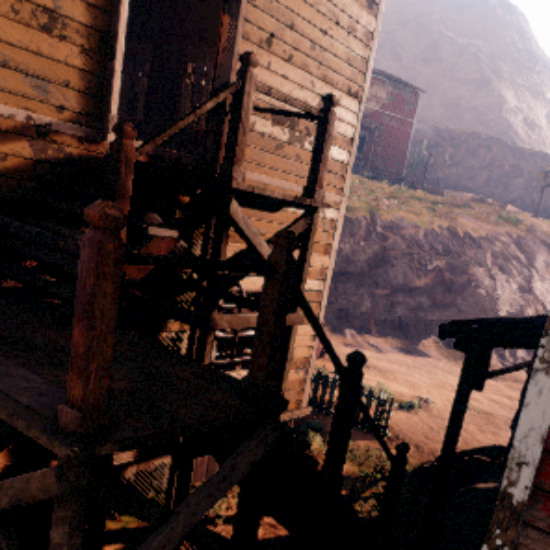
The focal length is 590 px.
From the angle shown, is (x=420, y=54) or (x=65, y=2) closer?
(x=65, y=2)

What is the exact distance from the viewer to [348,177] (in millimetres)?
10944

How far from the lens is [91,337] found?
10.1ft

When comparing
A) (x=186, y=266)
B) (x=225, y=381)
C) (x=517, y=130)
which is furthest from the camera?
(x=517, y=130)

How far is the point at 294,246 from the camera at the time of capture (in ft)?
13.4

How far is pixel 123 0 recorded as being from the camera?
7.15 m

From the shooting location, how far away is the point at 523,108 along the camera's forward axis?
71559 mm

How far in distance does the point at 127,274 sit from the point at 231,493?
535 cm

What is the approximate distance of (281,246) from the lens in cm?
405

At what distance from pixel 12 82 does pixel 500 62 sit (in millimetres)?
78714

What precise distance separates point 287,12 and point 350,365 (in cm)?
593

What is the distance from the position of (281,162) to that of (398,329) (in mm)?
16856

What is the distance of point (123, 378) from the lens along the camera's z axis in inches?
165

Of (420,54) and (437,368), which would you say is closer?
(437,368)

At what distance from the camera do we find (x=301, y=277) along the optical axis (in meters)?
7.38

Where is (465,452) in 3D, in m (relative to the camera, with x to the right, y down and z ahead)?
(4.05, 3.77, 11.78)

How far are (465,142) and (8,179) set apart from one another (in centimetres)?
5837

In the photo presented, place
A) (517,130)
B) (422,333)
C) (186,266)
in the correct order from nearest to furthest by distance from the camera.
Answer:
(186,266) → (422,333) → (517,130)

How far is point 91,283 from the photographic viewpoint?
3.05m

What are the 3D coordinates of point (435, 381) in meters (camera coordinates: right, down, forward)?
(5.46, 3.64, 19.25)

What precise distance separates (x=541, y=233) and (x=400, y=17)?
191ft

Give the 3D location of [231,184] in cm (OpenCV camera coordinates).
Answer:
(-37, -82, 608)

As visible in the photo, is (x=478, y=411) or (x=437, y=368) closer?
(x=478, y=411)
